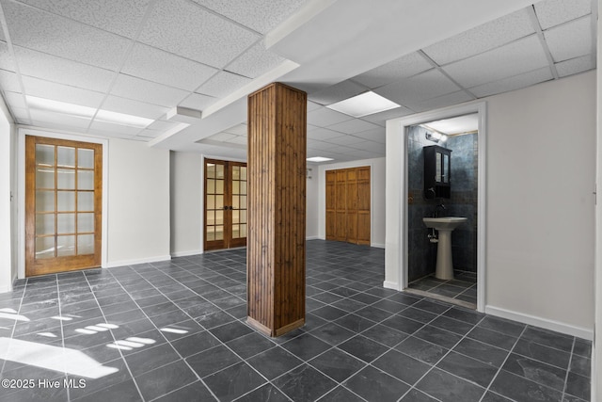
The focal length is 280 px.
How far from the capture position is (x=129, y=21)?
201 centimetres

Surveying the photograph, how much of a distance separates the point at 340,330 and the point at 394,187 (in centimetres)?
228

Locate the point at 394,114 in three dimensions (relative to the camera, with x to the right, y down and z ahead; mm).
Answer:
(1330, -1229, 4023)

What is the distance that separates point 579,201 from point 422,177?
220 cm

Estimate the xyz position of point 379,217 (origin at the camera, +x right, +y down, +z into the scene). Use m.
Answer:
(2.27, 0.46, 8.20)

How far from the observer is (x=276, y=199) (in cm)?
277

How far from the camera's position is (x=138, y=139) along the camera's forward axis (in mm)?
5824

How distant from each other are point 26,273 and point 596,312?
22.9ft

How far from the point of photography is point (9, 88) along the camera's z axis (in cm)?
319

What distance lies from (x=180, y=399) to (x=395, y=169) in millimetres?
3677

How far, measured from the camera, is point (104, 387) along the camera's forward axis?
201cm

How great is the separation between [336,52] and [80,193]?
5599 mm

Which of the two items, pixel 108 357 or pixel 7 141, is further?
pixel 7 141

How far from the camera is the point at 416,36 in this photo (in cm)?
197

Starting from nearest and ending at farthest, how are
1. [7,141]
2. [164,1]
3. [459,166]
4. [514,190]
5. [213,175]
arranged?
[164,1] < [514,190] < [7,141] < [459,166] < [213,175]

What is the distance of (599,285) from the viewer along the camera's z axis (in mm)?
836

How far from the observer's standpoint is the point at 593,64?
254 centimetres

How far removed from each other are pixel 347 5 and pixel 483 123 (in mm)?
2511

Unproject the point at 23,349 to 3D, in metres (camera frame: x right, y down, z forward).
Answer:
(-2.46, 1.32, 2.51)

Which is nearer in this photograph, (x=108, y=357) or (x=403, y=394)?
(x=403, y=394)

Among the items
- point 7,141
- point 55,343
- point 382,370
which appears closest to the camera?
point 382,370

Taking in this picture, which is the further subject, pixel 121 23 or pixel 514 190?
pixel 514 190

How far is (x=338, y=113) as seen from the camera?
3969 mm
